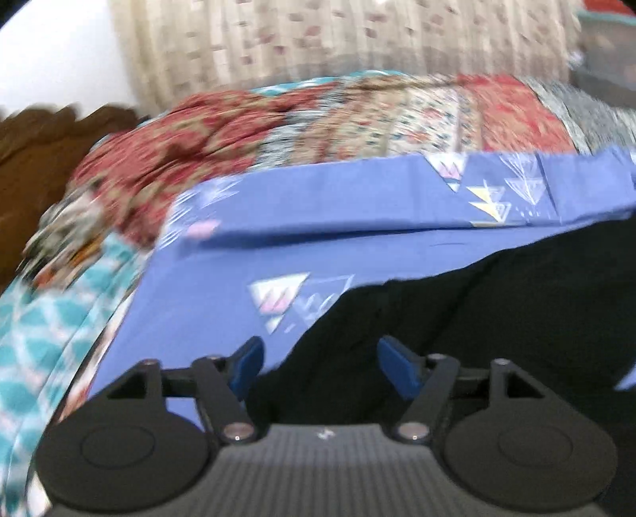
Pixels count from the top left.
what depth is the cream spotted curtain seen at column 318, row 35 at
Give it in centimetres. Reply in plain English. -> The camera sees the cream spotted curtain seen at column 318, row 35 at a depth of 86.6 cm.
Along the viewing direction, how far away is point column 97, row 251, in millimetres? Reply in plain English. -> The z-distance from the camera to point column 97, row 251 is 457 mm.
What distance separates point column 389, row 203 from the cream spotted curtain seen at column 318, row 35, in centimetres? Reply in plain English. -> A string stretched from point column 389, row 203 to the cream spotted curtain seen at column 318, row 35 would measure 92.0 cm.
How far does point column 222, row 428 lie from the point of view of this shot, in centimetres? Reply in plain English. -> Seen from the camera, point column 222, row 428 lies at a depth of 5.8 cm.
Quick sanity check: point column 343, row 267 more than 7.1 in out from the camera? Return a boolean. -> true
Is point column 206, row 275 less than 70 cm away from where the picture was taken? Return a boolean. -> true
